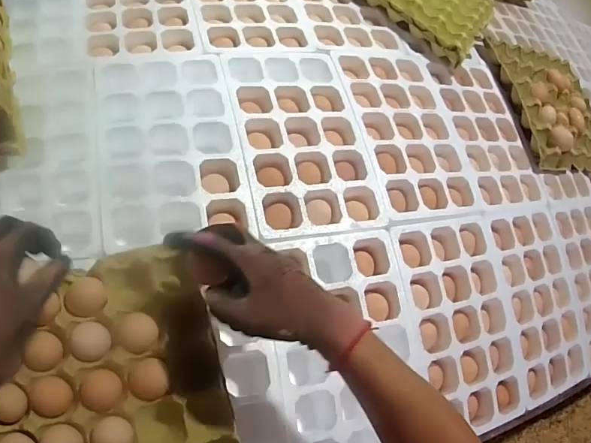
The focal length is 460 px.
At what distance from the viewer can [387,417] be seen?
1.106 feet

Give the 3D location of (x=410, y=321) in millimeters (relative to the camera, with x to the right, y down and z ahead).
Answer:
(151, 120, 563)

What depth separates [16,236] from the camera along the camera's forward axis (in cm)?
31.8

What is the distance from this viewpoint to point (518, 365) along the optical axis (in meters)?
0.601

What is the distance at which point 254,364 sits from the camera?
0.535 metres

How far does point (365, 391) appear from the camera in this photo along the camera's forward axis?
34.7 cm

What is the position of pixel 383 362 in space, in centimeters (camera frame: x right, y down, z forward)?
(7.5, 10.8, 35.2)

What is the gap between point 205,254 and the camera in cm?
38.4

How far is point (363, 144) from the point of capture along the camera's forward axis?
2.125 feet

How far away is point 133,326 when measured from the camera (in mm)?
425

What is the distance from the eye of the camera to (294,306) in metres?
0.359
